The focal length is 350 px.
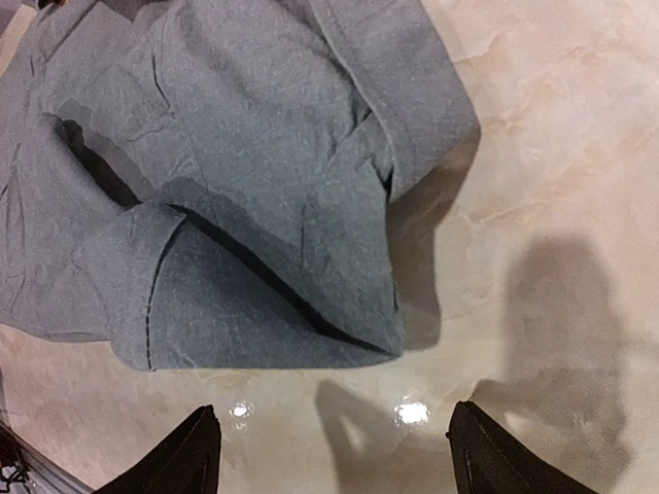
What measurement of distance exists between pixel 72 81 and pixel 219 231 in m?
0.213

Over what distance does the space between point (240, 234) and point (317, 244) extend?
41 millimetres

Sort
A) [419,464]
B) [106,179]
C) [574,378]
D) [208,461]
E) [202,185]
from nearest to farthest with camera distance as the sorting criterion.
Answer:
[208,461] → [574,378] → [419,464] → [202,185] → [106,179]

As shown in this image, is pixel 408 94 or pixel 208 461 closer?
pixel 208 461

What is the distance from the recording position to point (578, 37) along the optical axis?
99mm

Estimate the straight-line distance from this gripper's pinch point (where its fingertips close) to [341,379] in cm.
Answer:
4.5

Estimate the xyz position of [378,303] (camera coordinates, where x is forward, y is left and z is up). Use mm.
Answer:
(105, -14, -17)

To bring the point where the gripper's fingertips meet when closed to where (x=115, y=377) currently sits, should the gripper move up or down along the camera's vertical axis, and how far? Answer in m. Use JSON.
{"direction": "down", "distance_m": 0.037}

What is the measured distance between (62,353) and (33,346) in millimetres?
78

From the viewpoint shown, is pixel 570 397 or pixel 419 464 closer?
pixel 570 397

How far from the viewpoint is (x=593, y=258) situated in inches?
4.05

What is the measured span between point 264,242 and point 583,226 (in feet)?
0.396

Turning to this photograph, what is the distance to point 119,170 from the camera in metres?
0.179

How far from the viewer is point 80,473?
0.789 ft

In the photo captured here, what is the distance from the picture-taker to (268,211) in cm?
12.9

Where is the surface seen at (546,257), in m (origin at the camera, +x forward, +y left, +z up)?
(0.110, -0.077, -0.004)

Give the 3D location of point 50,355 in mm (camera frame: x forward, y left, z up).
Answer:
(238, 255, -100)

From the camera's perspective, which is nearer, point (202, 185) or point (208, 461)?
point (208, 461)

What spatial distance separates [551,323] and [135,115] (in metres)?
0.229

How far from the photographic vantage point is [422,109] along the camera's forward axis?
0.349ft

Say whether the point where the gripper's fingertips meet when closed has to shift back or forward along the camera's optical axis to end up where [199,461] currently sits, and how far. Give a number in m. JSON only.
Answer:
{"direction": "back", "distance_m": 0.017}

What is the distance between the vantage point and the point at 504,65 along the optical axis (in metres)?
0.112

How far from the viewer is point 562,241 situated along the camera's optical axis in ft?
0.352

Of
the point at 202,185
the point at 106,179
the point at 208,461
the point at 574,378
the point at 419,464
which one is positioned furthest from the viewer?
the point at 106,179

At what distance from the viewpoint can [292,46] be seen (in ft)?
0.363

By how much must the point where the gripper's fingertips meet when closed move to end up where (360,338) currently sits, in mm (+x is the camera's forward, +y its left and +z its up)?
(19, -8, 22)

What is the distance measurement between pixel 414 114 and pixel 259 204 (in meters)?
0.065
